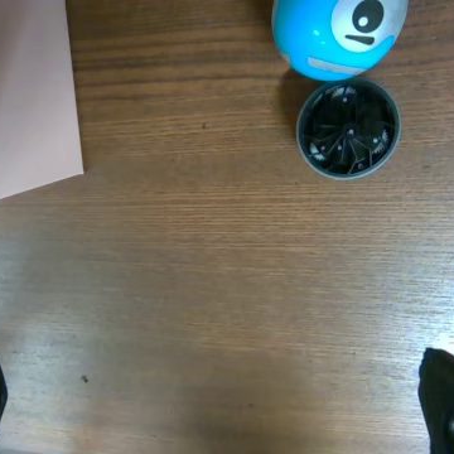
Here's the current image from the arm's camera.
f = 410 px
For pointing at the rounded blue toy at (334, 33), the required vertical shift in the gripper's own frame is up.
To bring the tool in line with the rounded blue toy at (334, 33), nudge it right.
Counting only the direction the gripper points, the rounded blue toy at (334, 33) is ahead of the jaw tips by 4.7 inches.
